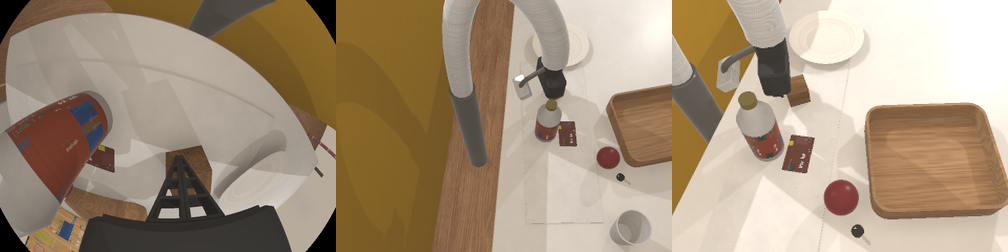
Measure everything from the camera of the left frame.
[INFO] lateral move to align with the plate seen at (254, 181): right: 19.3 cm
[INFO] remaining gripper advance to the card seen at (103, 158): 2.4 cm
[INFO] Up or down in image to aim the gripper at the card seen at (103, 158): down
[INFO] the card seen at (103, 158) lateral side vs the fingertips: left
[INFO] the plate seen at (254, 181) along-axis offset from fingertips: 2.6 cm
[INFO] Up/down to aim the jaws at the plate seen at (254, 181) (camera frame): down
